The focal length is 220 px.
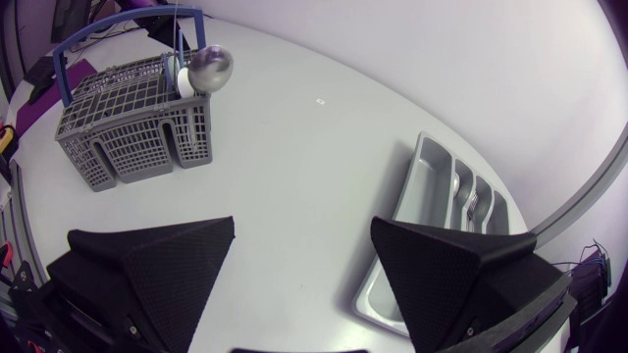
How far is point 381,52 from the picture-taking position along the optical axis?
58.3 centimetres

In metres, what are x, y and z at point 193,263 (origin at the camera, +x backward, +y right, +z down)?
(-0.064, -0.038, 0.034)

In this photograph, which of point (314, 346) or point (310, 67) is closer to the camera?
point (314, 346)

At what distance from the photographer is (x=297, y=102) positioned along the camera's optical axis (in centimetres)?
45.6

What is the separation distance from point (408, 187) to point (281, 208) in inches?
7.32

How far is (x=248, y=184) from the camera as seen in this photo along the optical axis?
0.999 ft

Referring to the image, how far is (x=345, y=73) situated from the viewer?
616mm

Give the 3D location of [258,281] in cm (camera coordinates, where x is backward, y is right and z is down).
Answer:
(-22.5, -5.3, 13.3)

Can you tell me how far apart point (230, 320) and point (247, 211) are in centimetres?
14.1

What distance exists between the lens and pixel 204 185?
0.936 feet

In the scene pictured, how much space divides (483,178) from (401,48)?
42.2 cm

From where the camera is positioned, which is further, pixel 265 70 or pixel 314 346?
pixel 265 70

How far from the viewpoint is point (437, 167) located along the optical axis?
413mm

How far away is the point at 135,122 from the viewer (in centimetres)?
19.6

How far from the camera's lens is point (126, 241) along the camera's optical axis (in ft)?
0.139

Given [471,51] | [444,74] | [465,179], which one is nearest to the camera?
[465,179]

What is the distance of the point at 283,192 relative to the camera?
31.0 centimetres

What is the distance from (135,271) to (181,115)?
227 millimetres

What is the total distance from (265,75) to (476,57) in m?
0.585

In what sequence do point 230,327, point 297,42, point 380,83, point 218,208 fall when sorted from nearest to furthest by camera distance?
1. point 230,327
2. point 218,208
3. point 380,83
4. point 297,42

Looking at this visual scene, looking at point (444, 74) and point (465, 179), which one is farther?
point (444, 74)

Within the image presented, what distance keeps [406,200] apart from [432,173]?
18.0cm

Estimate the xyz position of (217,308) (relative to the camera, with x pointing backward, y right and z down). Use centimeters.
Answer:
(-19.3, -9.5, 15.6)
